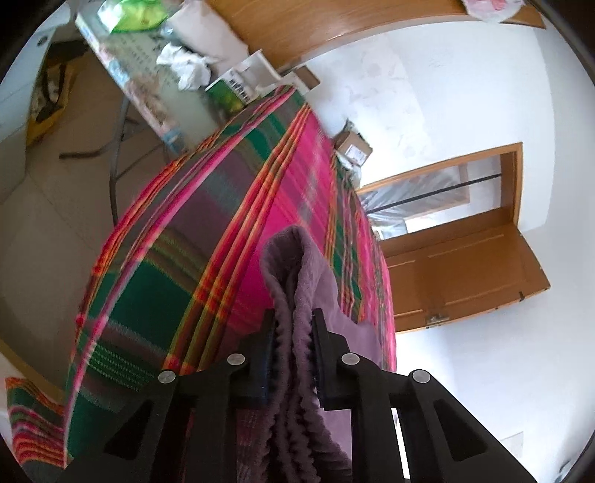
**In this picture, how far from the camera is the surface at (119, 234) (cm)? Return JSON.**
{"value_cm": 16.3}

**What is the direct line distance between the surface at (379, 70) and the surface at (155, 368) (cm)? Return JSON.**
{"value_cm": 153.3}

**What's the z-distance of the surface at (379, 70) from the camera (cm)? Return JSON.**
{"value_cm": 94.7}

